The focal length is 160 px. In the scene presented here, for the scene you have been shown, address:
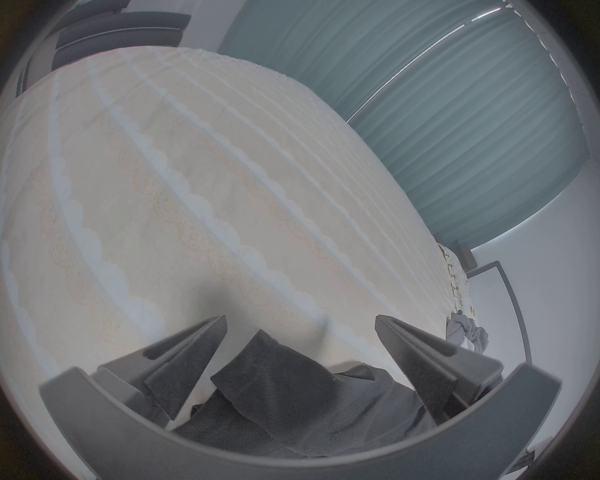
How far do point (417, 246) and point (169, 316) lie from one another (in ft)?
2.167

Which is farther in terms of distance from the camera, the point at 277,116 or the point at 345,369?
the point at 277,116

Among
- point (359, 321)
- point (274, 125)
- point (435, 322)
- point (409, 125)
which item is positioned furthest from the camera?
point (409, 125)

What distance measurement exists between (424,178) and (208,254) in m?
1.564

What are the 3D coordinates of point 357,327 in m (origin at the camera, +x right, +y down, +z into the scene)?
(0.062, 0.093, 0.154)

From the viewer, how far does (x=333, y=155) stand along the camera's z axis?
1.115 ft

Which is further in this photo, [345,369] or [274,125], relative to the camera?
[274,125]

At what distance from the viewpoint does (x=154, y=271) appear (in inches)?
2.99

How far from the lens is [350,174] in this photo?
1.137 ft

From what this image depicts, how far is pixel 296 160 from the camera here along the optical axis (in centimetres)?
22.7

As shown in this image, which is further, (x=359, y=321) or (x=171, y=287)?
(x=359, y=321)

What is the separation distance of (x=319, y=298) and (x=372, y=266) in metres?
0.124

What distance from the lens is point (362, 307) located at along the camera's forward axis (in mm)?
171

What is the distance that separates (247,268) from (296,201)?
0.100 meters

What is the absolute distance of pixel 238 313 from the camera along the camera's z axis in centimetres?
9.7

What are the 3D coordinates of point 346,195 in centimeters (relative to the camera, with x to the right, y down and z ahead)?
(8.3, -7.8, 27.5)

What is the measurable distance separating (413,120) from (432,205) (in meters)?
0.733

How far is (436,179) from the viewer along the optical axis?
1.044 meters

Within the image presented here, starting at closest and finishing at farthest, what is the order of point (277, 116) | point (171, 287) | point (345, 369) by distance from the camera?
point (171, 287) → point (345, 369) → point (277, 116)

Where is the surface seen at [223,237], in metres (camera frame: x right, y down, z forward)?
(-0.056, -0.002, 0.114)

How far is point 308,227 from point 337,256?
1.84 inches

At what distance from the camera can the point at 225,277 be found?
0.103 meters

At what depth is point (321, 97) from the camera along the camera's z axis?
104.7cm
